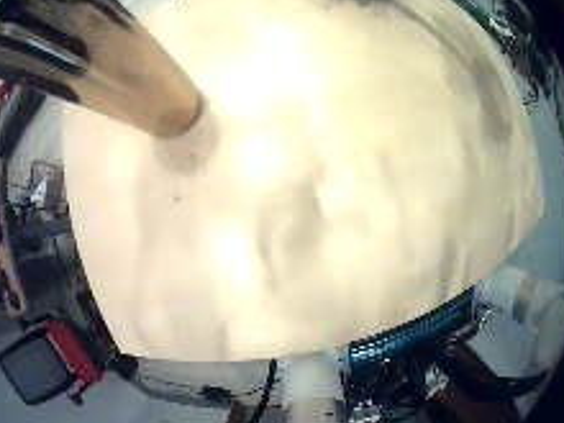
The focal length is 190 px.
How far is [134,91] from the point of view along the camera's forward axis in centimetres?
12.4

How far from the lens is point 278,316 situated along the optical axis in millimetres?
269

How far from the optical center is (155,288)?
0.871ft

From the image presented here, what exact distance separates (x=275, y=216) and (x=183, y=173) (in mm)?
149

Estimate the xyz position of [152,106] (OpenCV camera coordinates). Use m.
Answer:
(-0.133, -0.116, 0.158)

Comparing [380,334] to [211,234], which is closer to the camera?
[211,234]

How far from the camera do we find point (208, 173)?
0.253 m

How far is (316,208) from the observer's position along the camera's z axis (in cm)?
25.8

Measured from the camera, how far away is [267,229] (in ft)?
0.851

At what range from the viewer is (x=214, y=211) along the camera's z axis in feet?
0.843

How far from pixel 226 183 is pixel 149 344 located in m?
0.362

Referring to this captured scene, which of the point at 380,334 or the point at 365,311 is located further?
the point at 380,334

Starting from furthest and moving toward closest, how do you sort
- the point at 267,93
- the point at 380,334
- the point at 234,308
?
the point at 380,334 > the point at 234,308 > the point at 267,93

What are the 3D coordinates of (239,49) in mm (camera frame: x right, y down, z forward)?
(-54, -255, 239)

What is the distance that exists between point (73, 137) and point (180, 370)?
5.245 feet

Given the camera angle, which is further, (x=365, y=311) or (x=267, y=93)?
(x=365, y=311)

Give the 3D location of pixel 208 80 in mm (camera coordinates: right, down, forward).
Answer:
(-103, -203, 242)

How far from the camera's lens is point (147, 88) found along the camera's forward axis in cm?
13.5

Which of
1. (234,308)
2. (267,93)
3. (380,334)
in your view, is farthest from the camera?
(380,334)

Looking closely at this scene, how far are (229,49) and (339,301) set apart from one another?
0.421 m

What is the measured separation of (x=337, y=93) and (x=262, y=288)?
0.298m

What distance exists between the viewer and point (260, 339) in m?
0.272

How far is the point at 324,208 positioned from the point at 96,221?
15.97 inches
